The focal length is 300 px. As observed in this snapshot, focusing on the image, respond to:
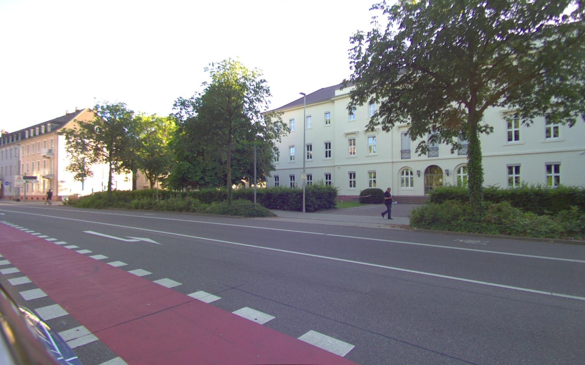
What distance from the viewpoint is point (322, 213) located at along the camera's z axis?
21.7m

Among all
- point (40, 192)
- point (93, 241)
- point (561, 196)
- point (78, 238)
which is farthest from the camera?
point (40, 192)

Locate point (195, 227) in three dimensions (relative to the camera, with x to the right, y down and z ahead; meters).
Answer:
(-3.93, 1.90, 12.96)

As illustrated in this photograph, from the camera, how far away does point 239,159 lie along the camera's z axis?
3264 centimetres

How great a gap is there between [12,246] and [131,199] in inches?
958

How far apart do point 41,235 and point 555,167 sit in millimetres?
33881

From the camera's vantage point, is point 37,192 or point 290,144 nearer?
point 290,144

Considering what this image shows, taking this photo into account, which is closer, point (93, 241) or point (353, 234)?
point (93, 241)

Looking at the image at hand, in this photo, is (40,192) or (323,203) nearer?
(323,203)

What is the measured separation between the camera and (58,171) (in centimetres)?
5028

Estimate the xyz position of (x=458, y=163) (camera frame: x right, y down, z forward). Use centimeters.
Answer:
(1664, -171, 2965)

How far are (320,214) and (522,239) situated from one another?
41.4ft

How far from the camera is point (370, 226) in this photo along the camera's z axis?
1357 centimetres

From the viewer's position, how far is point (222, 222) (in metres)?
15.2

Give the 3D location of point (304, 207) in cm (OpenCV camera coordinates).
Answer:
(119, 182, 2203)

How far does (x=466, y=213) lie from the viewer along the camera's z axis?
1151cm

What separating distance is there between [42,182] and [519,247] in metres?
67.5

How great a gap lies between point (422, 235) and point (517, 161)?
22710 millimetres

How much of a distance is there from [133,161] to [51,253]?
25.3 metres

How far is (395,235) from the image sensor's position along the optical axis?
34.3ft

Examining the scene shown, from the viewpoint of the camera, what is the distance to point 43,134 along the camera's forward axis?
5603 cm

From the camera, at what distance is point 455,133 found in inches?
567

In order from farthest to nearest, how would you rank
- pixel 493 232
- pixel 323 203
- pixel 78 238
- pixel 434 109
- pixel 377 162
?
pixel 377 162 → pixel 323 203 → pixel 434 109 → pixel 493 232 → pixel 78 238
